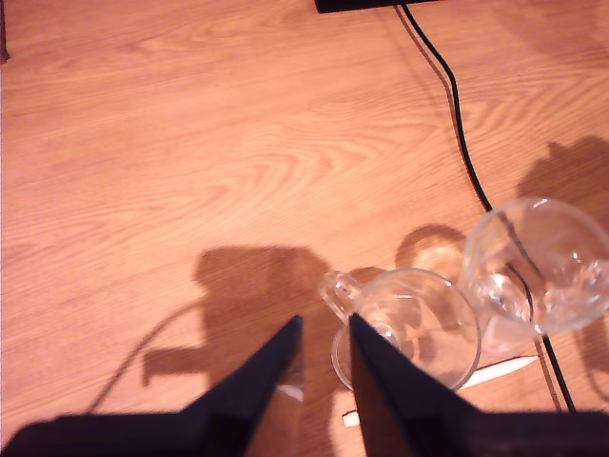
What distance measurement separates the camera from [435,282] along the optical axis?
8.70 inches

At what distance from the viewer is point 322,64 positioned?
0.403 metres

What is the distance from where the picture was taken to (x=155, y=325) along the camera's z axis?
12.03 inches

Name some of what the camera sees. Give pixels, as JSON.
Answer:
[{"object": "standing cup", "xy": [409, 325]}]

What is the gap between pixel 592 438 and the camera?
5.3 centimetres

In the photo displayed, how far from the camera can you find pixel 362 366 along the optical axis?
0.107 m

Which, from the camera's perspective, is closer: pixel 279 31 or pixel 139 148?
pixel 139 148

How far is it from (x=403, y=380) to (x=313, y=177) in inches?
11.07

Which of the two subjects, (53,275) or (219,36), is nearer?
(53,275)

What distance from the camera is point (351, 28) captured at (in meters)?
0.422

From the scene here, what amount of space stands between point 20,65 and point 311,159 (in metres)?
0.268

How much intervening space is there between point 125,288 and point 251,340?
99 millimetres

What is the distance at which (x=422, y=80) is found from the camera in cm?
40.6

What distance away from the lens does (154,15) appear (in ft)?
1.339

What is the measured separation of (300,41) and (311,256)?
21.6cm

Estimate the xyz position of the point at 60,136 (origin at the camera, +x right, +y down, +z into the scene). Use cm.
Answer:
(-20.8, -8.2, 35.4)

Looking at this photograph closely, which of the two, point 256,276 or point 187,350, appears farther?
point 256,276

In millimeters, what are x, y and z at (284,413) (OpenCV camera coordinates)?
(-7, 42, 102)
